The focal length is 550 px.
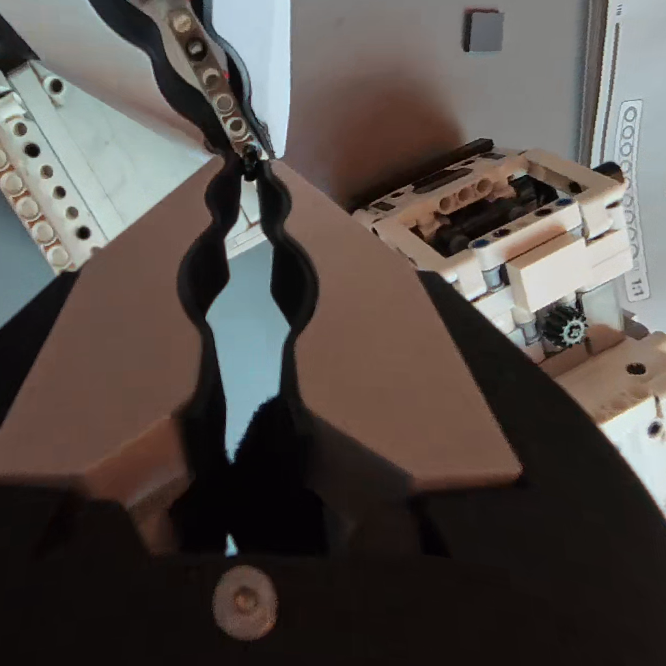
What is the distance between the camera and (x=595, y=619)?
62 mm

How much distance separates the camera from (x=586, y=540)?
68mm

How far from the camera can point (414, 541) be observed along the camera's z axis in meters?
0.065

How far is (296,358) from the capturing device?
8.1 cm

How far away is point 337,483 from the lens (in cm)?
7.5

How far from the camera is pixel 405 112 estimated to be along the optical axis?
22.5 centimetres

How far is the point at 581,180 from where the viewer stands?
193mm

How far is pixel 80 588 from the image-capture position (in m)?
0.053
